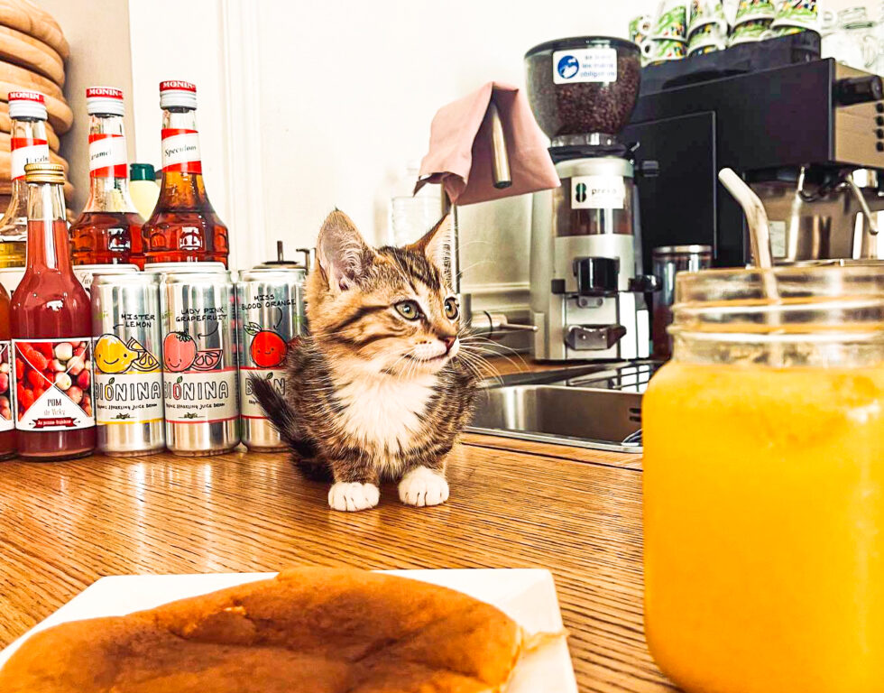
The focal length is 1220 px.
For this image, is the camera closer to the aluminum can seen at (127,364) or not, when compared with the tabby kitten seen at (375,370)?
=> No
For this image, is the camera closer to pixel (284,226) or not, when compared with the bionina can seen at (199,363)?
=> No
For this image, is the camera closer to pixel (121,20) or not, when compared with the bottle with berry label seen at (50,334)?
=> No
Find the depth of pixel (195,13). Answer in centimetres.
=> 114.0 cm
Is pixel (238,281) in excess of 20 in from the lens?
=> Yes
